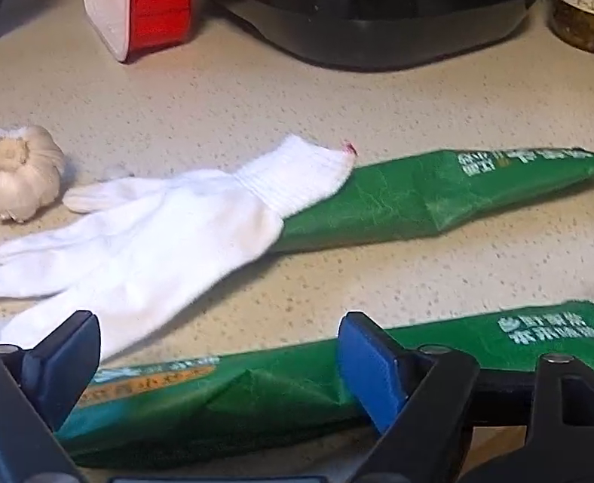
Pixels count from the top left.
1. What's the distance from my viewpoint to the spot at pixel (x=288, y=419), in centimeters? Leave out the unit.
16.2
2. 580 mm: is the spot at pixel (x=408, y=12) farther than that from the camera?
No
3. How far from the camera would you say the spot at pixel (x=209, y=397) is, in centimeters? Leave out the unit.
15.6
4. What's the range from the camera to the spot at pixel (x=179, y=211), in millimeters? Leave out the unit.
217
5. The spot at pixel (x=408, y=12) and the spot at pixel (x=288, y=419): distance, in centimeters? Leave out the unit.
27.5
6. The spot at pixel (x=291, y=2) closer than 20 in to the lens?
Yes
